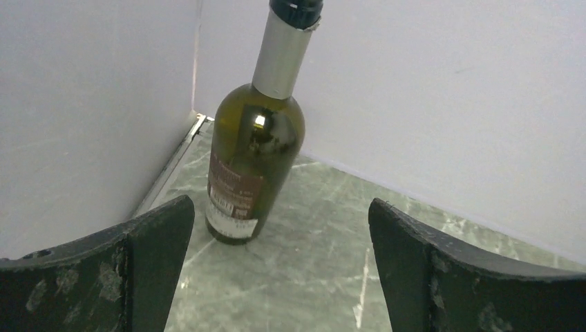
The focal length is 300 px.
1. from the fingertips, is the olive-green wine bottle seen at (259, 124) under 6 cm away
Nope.
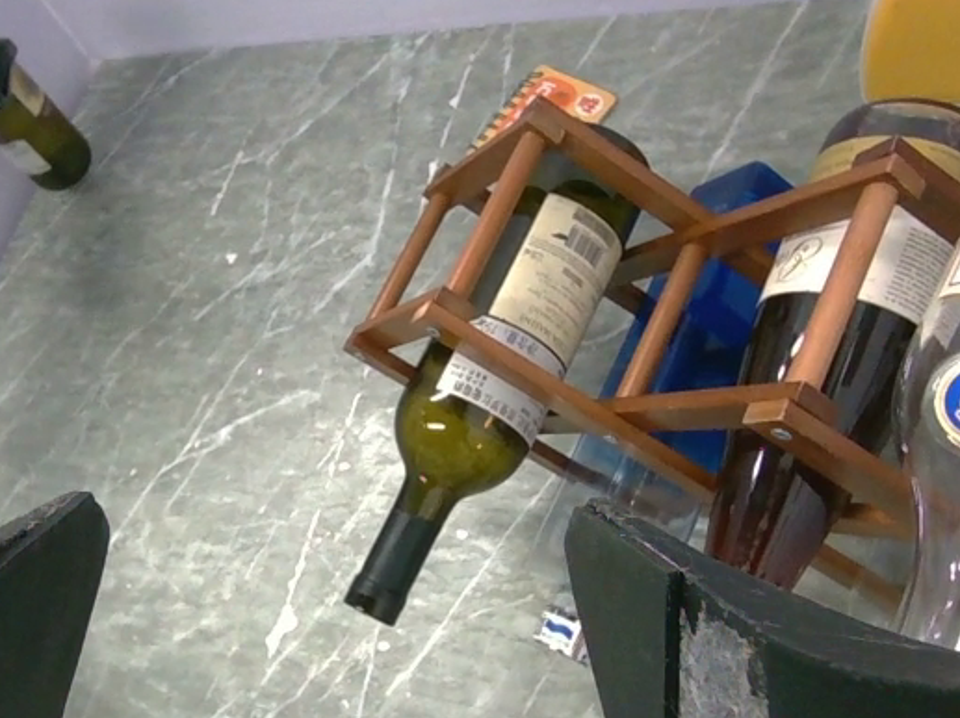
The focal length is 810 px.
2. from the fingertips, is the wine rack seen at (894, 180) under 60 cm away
Yep.
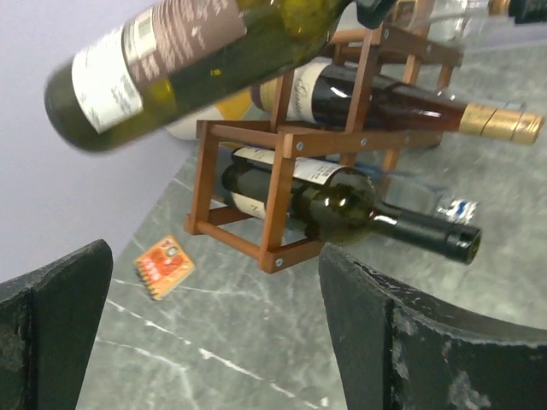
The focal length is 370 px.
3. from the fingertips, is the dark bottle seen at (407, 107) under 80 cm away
Yep.
